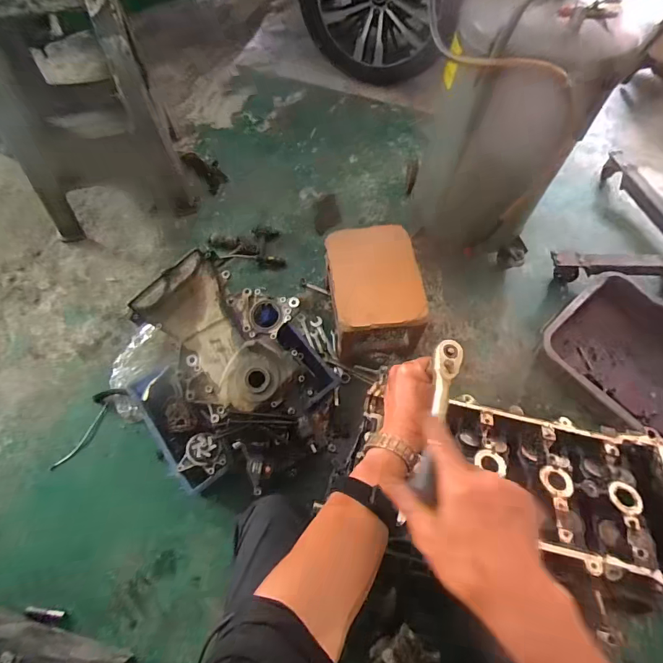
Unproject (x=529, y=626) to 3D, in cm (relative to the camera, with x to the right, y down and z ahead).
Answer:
(12.5, 18.7, 25.2)

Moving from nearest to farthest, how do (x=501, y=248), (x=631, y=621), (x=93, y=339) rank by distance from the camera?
(x=631, y=621), (x=93, y=339), (x=501, y=248)

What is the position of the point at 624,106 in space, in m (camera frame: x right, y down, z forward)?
(1.368, -1.048, 1.854)

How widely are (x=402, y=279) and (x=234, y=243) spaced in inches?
22.67

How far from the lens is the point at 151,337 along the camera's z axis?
1.06 meters

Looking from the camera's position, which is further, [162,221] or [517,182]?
[162,221]

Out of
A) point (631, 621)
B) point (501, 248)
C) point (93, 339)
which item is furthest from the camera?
point (501, 248)

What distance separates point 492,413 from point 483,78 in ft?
3.18

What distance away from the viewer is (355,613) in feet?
1.03

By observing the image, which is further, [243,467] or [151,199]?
[151,199]

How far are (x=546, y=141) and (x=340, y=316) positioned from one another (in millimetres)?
781

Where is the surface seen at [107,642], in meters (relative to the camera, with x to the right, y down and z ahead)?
(-0.445, 0.618, 0.791)

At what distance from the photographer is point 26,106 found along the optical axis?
1.02 meters

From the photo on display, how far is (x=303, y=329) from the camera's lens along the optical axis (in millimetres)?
1159

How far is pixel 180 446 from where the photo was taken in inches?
35.74

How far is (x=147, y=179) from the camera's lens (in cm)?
127.6

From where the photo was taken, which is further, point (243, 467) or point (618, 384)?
point (618, 384)

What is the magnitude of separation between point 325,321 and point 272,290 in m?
0.21

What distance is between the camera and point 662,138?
1827mm

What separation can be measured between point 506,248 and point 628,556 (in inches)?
36.99

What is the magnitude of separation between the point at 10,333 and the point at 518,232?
142.9 cm

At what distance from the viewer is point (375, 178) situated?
1.70 meters

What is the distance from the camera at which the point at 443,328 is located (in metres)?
1.22
